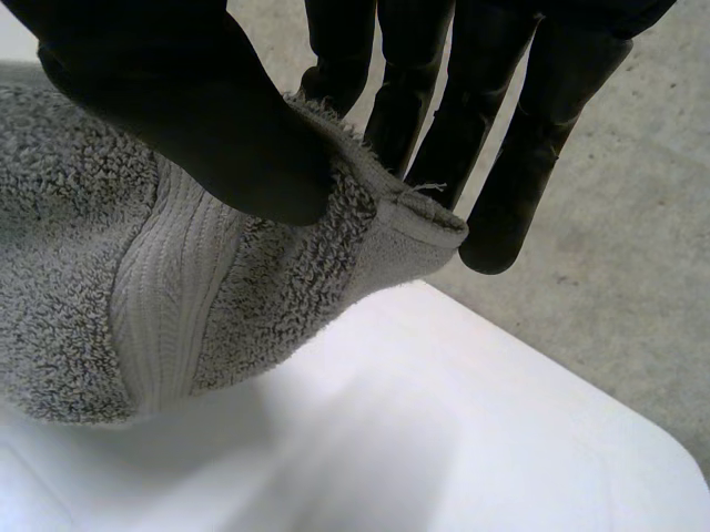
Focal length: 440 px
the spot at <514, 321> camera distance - 635 mm.
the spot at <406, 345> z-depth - 483 mm.
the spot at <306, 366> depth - 389 mm.
